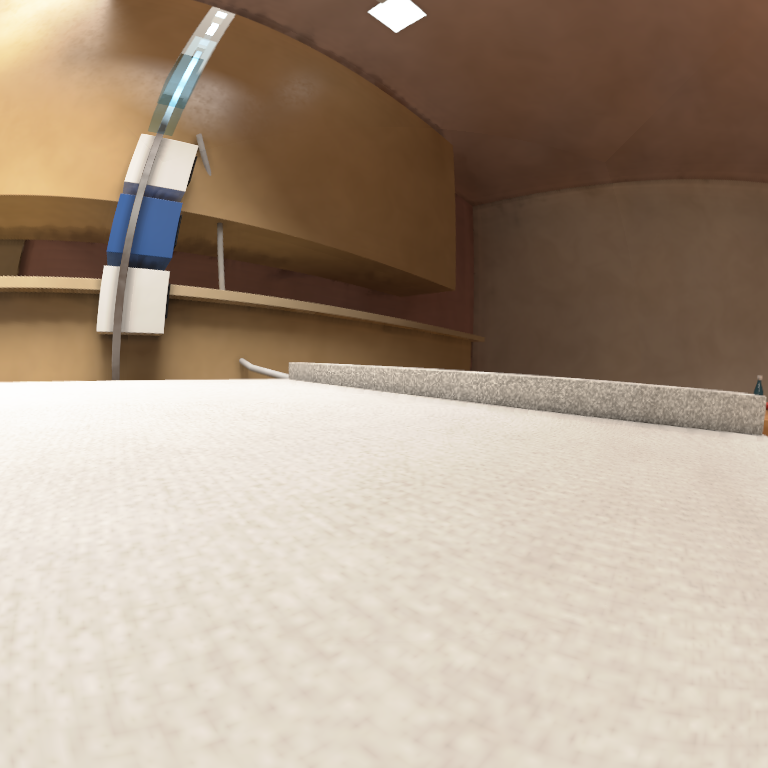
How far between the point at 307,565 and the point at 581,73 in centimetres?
304.8

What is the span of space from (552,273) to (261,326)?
10.970 ft

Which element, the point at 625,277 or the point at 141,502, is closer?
the point at 141,502

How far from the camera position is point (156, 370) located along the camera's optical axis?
106.3cm

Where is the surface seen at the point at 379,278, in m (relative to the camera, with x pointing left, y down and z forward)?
(0.033, -0.782, 2.345)

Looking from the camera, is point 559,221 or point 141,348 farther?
point 559,221

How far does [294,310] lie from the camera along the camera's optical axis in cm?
146.8

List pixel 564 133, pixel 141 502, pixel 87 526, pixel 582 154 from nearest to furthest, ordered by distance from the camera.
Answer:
1. pixel 87 526
2. pixel 141 502
3. pixel 564 133
4. pixel 582 154

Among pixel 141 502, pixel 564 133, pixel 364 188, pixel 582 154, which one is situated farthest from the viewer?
pixel 582 154

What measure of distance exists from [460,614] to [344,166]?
2.125 metres

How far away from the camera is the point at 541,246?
11.131 ft

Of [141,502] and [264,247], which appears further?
[264,247]

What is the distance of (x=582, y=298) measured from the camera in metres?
3.102

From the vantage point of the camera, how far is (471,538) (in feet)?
0.327

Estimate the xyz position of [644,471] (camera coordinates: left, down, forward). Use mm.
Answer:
(-163, 55, 155)

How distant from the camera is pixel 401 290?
271.5cm

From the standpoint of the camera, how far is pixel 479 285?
13.212 ft

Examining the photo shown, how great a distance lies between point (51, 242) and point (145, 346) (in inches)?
44.14

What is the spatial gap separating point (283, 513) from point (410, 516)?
0.048 meters

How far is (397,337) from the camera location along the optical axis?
2.042 m

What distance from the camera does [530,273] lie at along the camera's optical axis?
3525 millimetres

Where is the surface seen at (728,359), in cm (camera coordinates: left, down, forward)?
(-341.8, -24.3, 194.6)

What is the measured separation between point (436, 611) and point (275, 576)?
0.140 ft
